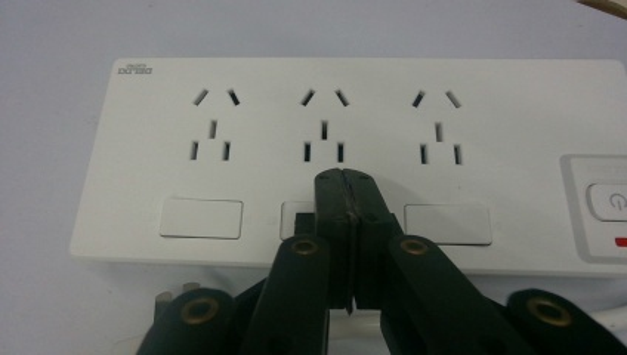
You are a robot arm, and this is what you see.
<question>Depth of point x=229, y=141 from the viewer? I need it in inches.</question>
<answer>5.0</answer>
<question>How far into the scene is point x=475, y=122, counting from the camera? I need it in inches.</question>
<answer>5.0</answer>
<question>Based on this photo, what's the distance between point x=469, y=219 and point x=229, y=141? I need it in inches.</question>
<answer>3.7</answer>
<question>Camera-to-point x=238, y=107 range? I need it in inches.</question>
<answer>5.2</answer>
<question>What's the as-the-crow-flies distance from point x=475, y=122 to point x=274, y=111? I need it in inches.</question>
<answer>3.1</answer>
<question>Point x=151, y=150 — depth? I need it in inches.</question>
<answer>5.0</answer>
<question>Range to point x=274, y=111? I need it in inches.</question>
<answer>5.1</answer>
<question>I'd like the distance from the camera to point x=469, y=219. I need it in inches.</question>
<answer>4.5</answer>
